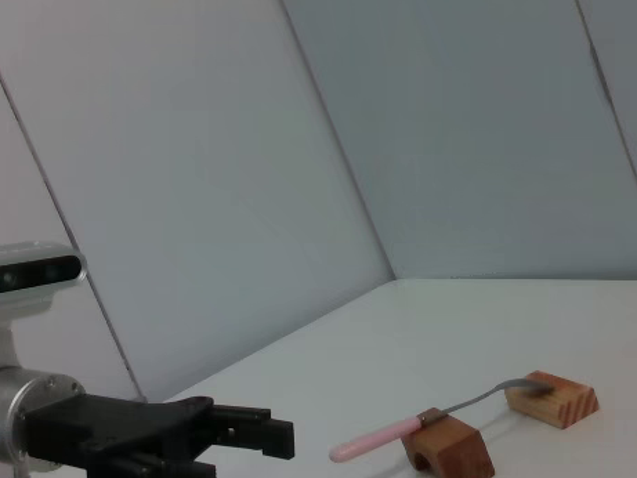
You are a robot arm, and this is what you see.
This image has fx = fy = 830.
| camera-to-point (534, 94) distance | 73 cm |
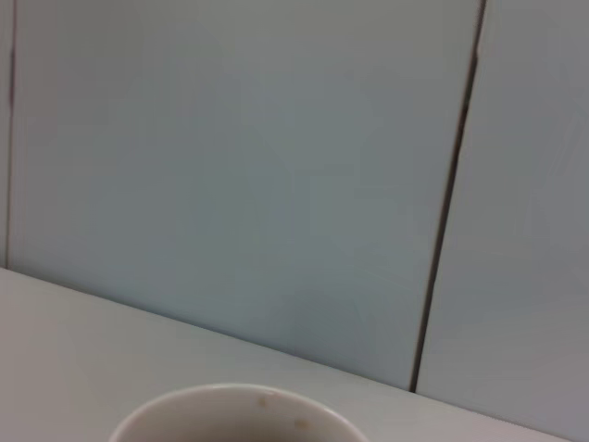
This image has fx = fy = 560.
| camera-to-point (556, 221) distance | 36 cm |
